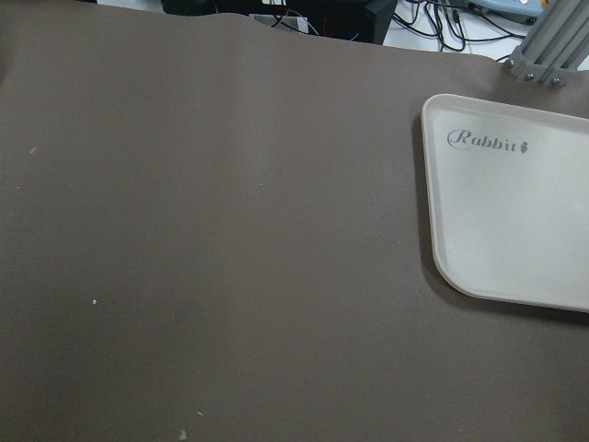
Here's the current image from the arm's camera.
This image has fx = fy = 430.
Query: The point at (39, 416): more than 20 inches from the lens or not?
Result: no
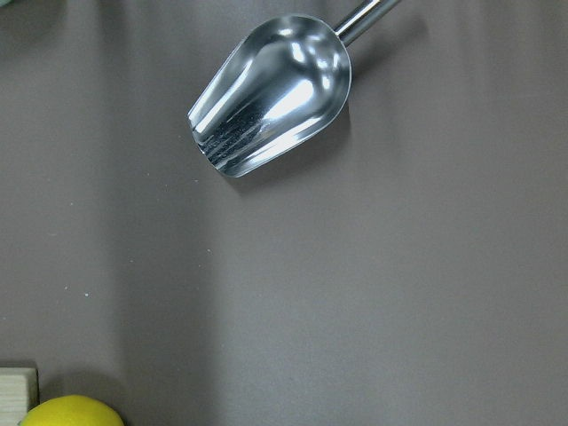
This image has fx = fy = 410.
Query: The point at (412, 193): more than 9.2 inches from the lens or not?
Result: yes
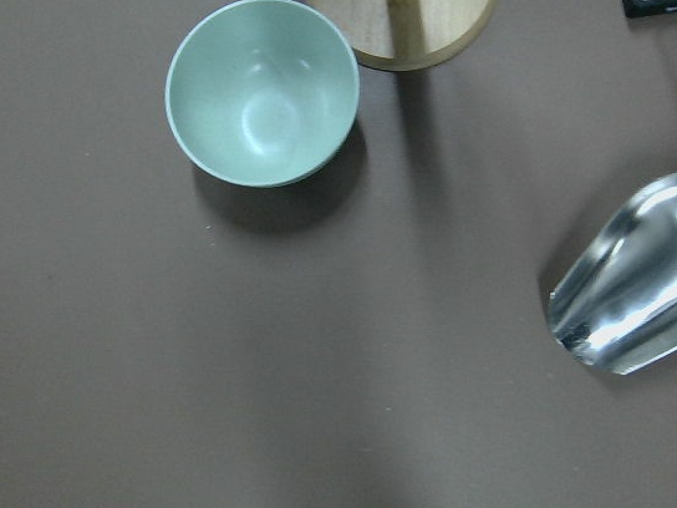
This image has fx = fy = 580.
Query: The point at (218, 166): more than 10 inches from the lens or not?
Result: yes
